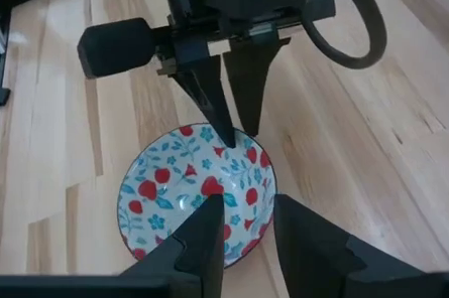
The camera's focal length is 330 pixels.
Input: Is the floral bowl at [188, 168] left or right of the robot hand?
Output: left
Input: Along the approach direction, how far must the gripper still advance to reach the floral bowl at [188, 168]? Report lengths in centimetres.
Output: about 16.3 cm
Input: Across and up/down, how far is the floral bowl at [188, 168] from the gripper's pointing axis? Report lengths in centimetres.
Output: 3.5 cm to the left / 6.0 cm down
